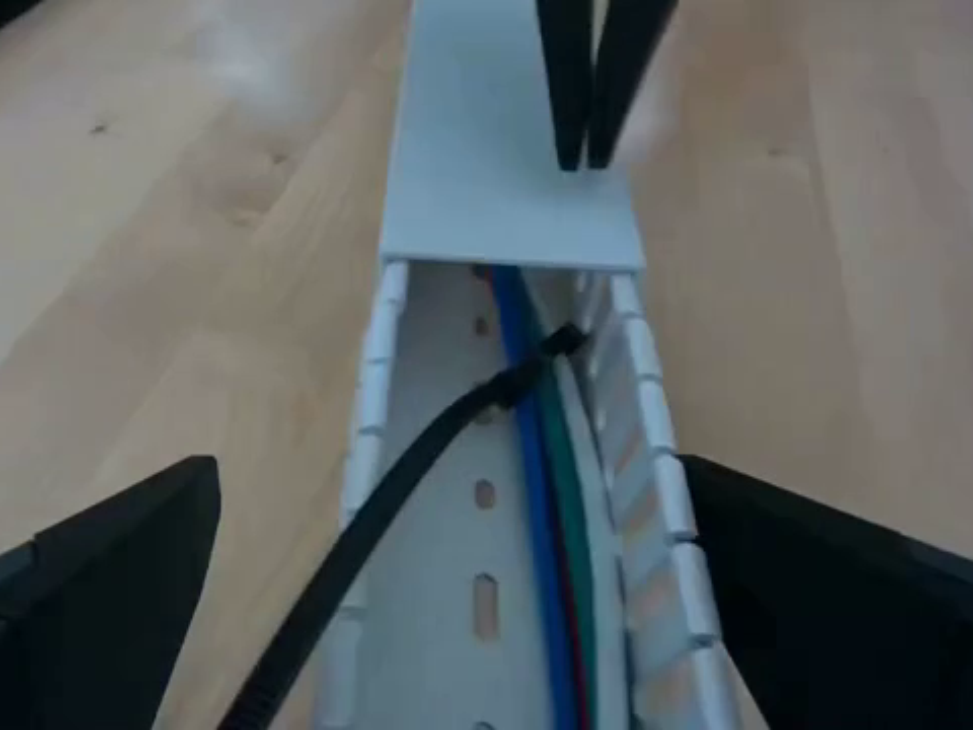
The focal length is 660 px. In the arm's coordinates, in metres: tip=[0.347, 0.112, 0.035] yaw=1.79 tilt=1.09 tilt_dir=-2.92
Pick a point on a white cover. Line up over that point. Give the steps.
White cover: pixel (515, 183)
Where the gripper would land: (441, 574)
Offset right in the image ≈ 0.015 m
Offset up in the image ≈ 0.058 m
Image right, in the arm's axes = (cos(yaw), sin(yaw)) = (cos(1.79), sin(1.79)) = (-0.217, 0.976)
Image up, in the arm's axes = (-sin(yaw), cos(yaw)) = (-0.976, -0.217)
Move = offset right × image right + offset up × image up = 0.015 × (-0.217, 0.976) + 0.058 × (-0.976, -0.217) = (-0.060, 0.002) m
Target = tip + move = (0.347, 0.112) + (-0.060, 0.002) = (0.287, 0.114) m
Length of the move = √((-0.060)² + 0.002²) = 0.060 m
Lined up to begin with (within 0.02 m)? 0.060 ≥ 0.02, so no
